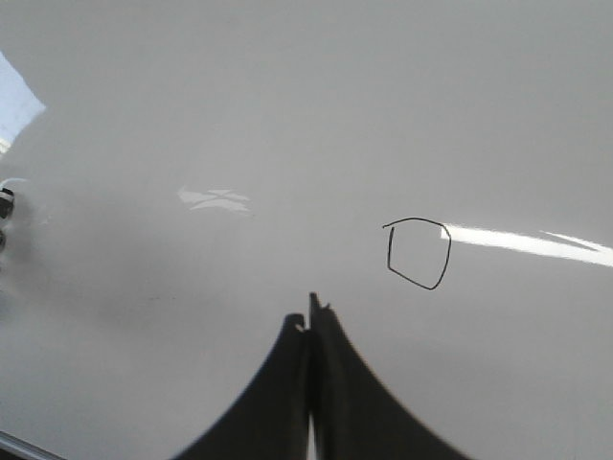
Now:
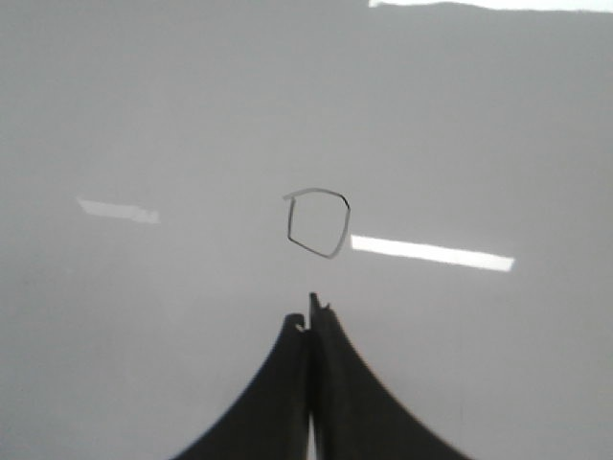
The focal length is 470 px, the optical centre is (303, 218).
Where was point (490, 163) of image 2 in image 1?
[608, 194]
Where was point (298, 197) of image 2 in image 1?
[397, 225]
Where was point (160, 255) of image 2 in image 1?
[266, 279]
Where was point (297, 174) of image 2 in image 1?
[396, 204]
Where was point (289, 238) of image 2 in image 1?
[389, 267]
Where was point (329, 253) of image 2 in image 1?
[432, 285]
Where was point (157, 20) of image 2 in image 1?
[260, 54]
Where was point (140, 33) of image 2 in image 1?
[245, 67]
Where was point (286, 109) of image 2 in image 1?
[386, 138]
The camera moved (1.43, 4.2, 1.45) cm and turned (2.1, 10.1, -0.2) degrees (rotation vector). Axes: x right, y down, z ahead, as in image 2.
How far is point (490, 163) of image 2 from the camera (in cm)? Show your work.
In image 1: (608, 194)
Lens distortion: small
With the camera's turn undone = (608, 194) rotated by (-2.1, -10.1, 0.2) degrees = (501, 213)
Parallax in y = 213 − 163 = 50 px
Pixels from centre = 213 − 218 = -5 px
Depth = (focal length × move down − pixels from centre × move ahead) ÷ parallax = (470 × 4.2 − (-5) × 1.45) ÷ 50 = (1974 − (-7.25)) ÷ 50 = 1981.25 ÷ 50 = 39.6 cm
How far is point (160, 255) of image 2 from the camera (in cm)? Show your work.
In image 1: (266, 279)
Lens distortion: small
With the camera's turn undone = (266, 279) rotated by (-2.1, -10.1, 0.2) degrees = (180, 298)
Parallax in y = 298 − 255 = 43 px
Pixels from centre = 298 − 218 = 80 px
Depth = (focal length × move down − pixels from centre × move ahead) ÷ parallax = (470 × 4.2 − 80 × 1.45) ÷ 43 = (1974 − 116) ÷ 43 = 1858 ÷ 43 = 43.2 cm
